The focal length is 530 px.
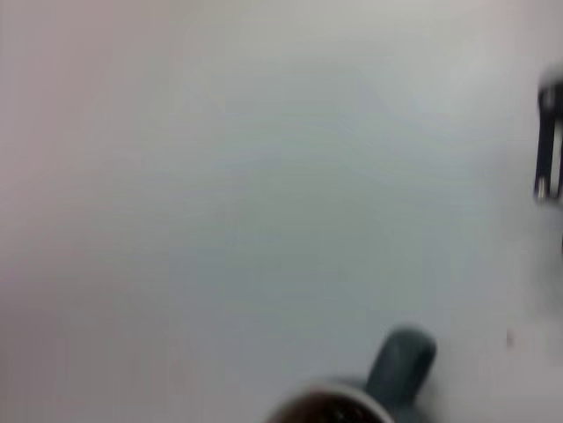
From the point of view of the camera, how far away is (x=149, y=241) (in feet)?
1.302

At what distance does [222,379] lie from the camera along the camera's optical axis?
34.6 centimetres

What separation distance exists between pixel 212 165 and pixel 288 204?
0.070 m

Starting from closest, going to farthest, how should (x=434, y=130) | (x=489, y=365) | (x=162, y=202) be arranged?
1. (x=489, y=365)
2. (x=434, y=130)
3. (x=162, y=202)

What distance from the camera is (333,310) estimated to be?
33.1 cm

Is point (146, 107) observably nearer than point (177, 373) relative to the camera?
No

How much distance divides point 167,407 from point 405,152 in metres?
0.227

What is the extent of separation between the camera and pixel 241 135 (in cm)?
39.2

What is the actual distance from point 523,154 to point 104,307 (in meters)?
0.300

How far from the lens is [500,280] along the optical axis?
0.989 ft

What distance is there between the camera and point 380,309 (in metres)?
0.321

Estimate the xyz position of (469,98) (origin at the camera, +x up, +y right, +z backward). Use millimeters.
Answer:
(72, 121, -337)

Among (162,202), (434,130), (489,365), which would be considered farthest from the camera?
(162,202)

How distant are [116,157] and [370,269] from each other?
22.6cm

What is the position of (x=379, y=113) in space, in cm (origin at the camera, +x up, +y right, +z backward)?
(6.7, 6.9, -35.6)

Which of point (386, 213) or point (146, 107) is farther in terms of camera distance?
point (146, 107)

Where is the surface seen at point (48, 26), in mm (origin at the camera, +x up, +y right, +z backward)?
(174, -211, -503)

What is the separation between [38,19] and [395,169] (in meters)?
0.378

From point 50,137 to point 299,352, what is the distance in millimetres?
289

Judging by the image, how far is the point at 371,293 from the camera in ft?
1.068

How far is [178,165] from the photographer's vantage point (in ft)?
1.332

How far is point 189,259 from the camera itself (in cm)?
38.0

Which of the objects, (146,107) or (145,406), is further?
(146,107)
